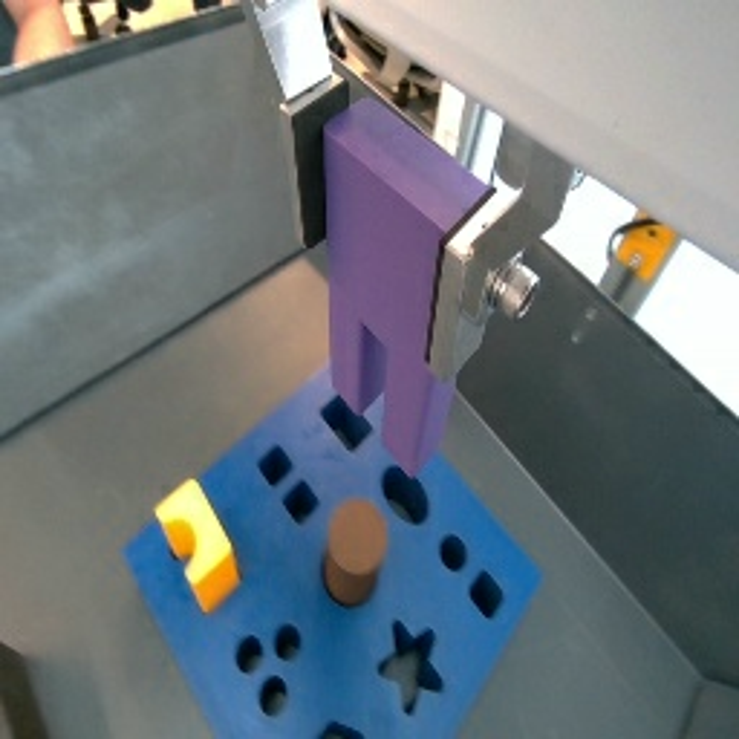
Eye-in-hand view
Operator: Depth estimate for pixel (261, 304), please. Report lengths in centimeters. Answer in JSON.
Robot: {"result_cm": 51.6}
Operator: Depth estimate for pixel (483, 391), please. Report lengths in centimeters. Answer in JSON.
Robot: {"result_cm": 46.5}
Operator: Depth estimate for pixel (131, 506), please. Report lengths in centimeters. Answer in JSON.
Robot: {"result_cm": 39.5}
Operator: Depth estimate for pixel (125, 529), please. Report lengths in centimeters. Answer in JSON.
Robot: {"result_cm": 38.5}
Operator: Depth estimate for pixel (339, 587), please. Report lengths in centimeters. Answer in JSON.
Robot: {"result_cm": 31.2}
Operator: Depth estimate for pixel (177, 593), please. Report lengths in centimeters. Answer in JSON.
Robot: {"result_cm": 32.0}
